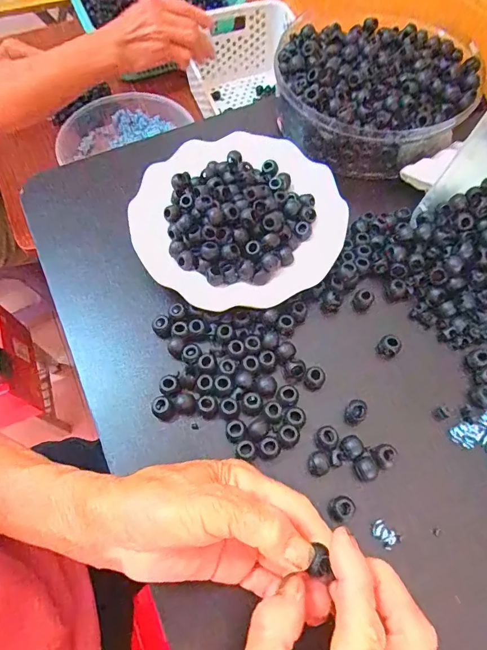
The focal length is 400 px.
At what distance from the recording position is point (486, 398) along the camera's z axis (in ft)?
0.950

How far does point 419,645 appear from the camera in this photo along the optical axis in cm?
17.5

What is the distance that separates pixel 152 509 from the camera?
8.26 inches

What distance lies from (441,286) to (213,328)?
186 millimetres

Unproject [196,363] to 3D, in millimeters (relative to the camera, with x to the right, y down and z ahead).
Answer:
(-35, 29, 304)

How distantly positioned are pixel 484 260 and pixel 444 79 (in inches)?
7.18

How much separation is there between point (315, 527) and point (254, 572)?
0.053m

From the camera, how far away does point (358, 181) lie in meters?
0.397

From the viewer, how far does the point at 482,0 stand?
0.818 meters

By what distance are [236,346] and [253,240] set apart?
0.288ft

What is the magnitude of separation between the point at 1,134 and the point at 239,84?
1.474 ft

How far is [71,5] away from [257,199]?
42.11 inches

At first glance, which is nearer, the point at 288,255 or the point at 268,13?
the point at 288,255

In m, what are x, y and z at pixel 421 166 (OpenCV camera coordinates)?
(0.165, -0.147, 0.374)

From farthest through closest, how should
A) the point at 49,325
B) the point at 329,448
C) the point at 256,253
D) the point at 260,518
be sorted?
the point at 49,325, the point at 256,253, the point at 329,448, the point at 260,518

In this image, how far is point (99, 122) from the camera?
721mm

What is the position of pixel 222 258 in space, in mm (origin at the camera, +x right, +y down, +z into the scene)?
(-17, -54, 325)

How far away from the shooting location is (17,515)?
0.817ft

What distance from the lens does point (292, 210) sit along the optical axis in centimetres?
34.5

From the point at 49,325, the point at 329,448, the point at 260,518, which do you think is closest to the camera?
the point at 260,518

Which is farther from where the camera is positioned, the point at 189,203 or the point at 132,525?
the point at 189,203

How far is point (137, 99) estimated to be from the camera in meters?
0.729

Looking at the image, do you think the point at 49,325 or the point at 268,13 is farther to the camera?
the point at 49,325
